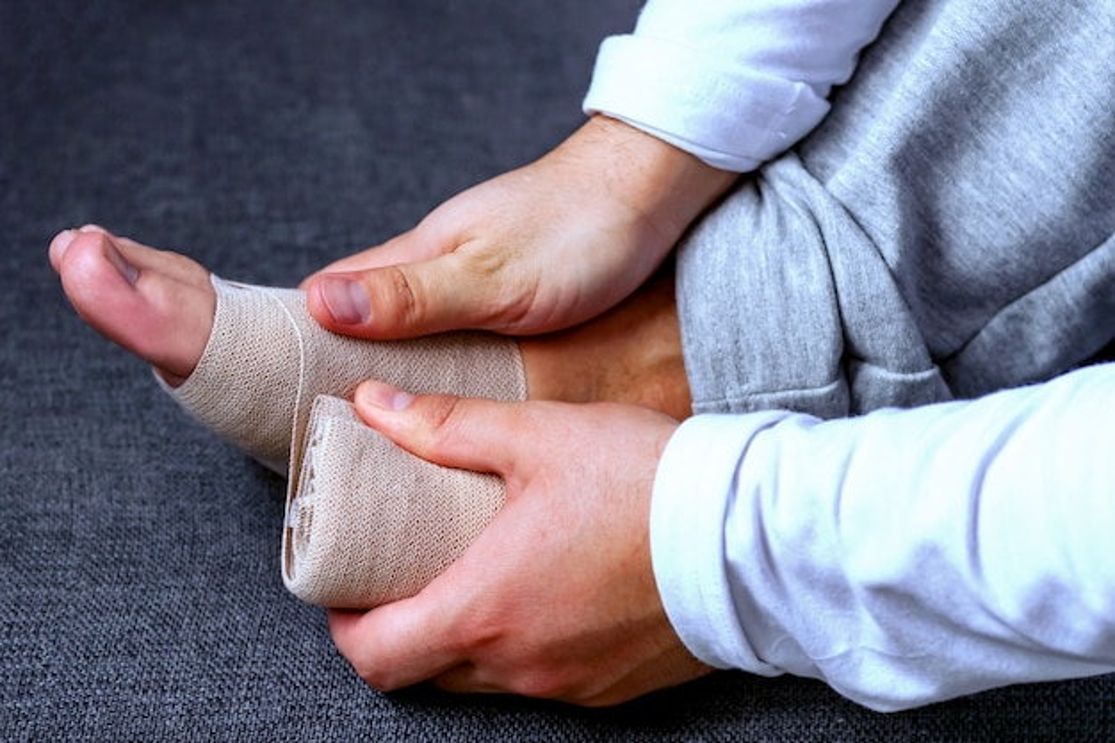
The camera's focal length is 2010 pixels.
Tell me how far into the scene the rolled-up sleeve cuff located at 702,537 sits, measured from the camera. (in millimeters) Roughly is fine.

723 millimeters

